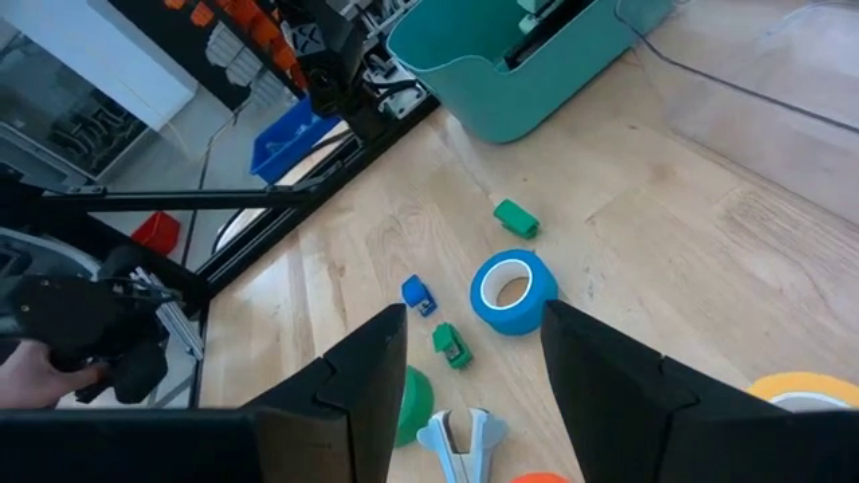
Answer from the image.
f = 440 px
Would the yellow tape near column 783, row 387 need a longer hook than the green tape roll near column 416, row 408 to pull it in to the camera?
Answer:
no
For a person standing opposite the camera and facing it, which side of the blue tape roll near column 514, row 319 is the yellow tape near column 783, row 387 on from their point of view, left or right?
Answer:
left
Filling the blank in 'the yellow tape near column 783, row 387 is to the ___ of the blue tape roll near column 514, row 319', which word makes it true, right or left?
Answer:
right
